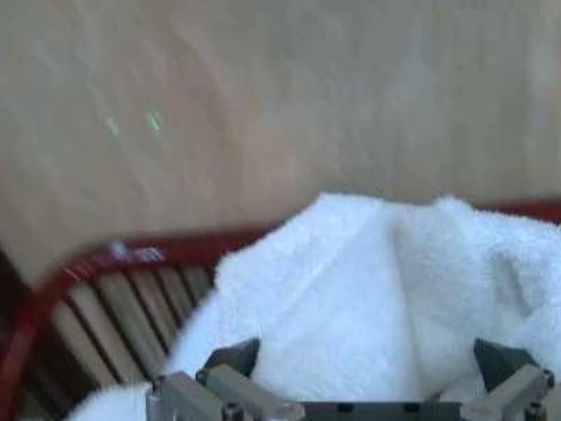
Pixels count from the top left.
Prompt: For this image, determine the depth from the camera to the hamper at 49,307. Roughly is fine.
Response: 27 centimeters

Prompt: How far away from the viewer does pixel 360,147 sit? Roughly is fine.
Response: 21 centimeters

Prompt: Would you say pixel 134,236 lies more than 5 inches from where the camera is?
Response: yes

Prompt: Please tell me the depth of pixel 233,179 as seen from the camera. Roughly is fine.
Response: 23 centimeters

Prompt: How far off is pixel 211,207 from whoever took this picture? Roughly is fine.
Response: 24 centimeters

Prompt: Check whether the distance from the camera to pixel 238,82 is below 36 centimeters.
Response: yes

